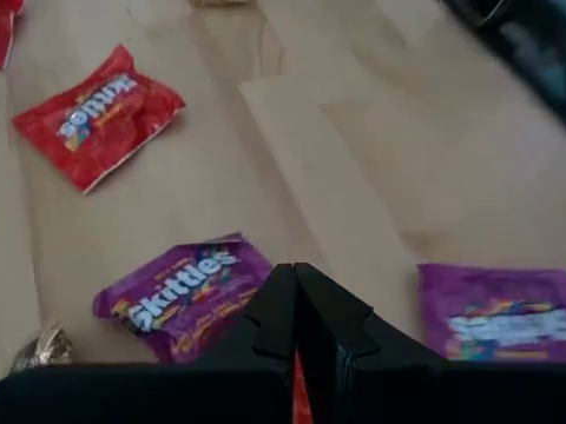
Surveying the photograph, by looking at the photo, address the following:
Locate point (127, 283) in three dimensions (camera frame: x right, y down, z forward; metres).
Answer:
(-0.073, 0.034, 0.175)

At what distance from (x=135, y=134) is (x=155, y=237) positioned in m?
0.06

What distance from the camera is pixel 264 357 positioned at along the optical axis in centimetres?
5.8

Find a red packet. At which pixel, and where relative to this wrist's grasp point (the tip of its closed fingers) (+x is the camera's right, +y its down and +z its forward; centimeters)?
(99, 113), offset (-10.7, -7.7, 10.2)

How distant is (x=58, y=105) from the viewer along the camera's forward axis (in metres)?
0.22

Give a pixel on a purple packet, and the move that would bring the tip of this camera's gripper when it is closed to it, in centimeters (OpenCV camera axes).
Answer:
[186, 292], offset (-4.4, 1.6, 5.7)

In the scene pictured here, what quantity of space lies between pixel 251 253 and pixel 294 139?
8.3 cm

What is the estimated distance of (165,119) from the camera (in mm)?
223

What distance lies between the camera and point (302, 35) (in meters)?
0.29

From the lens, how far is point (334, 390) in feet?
0.22

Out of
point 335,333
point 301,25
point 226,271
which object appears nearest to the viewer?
point 335,333

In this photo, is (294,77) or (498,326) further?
(294,77)

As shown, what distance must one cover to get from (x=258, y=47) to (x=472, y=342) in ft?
0.74

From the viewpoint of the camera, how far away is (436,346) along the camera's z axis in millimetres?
181

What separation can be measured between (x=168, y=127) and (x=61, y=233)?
87mm

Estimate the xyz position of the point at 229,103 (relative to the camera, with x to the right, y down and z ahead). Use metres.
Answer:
(-0.035, -0.070, 0.245)

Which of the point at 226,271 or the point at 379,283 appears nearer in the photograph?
the point at 226,271

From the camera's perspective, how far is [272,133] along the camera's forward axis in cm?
23.7

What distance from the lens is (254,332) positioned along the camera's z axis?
0.07m
